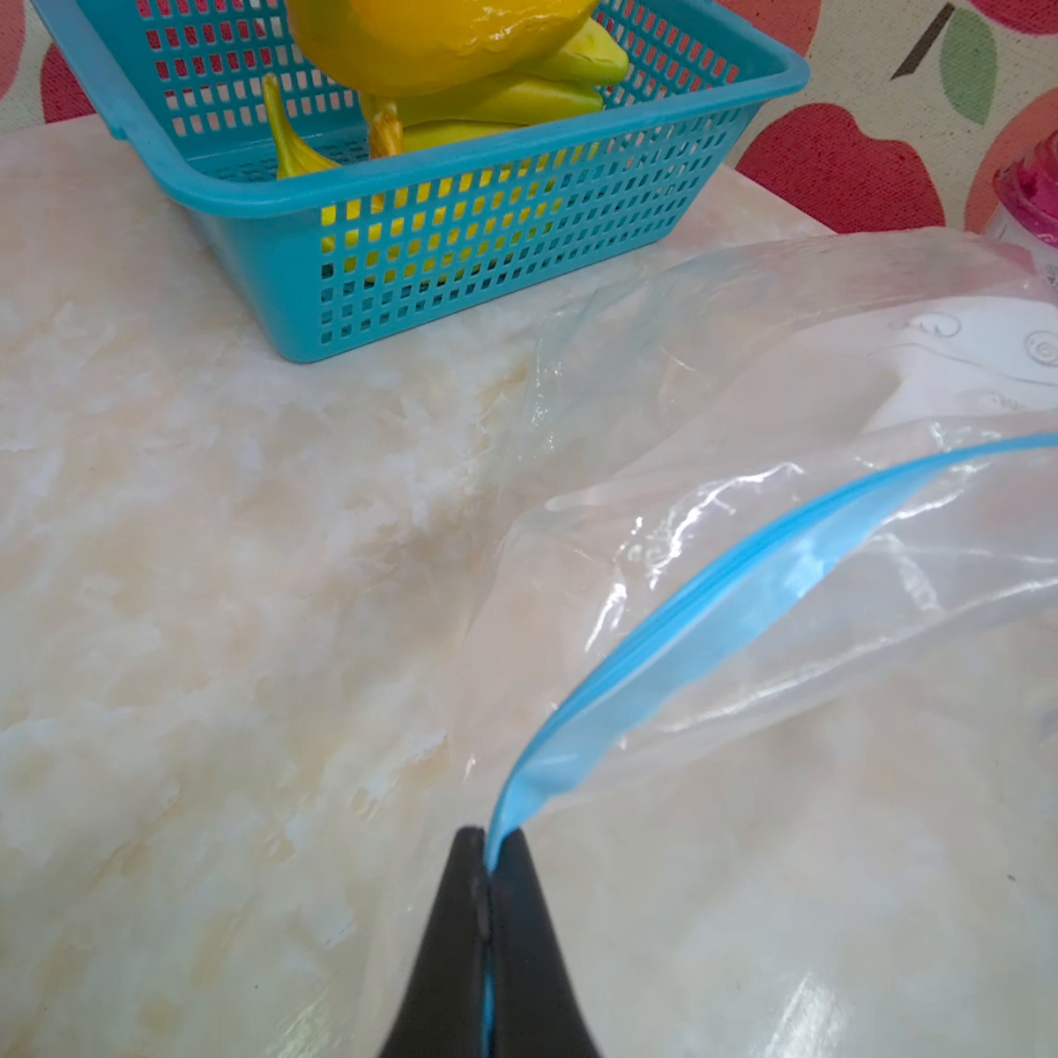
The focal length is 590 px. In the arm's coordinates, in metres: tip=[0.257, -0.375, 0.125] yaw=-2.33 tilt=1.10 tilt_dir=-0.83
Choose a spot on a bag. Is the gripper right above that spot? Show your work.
Bag: pixel (985, 861)
Where the gripper would land: (441, 915)
Gap right in the image ≈ 0.198 m
Gap up in the image ≈ 0.016 m
Image right, in the arm's axes = (cos(yaw), sin(yaw)) = (cos(-2.33), sin(-2.33)) = (-0.688, -0.725)
Image up, in the arm's axes = (-sin(yaw), cos(yaw)) = (0.725, -0.688)
Move = gap right × image right + gap up × image up = 0.198 × (-0.688, -0.725) + 0.016 × (0.725, -0.688) = (-0.125, -0.155) m
New position = tip + move = (0.257, -0.375) + (-0.125, -0.155) = (0.132, -0.530) m
Length of the move = √((-0.125)² + (-0.155)²) = 0.199 m
Lined up (within 0.02 m)? 0.199 ≥ 0.02, so no
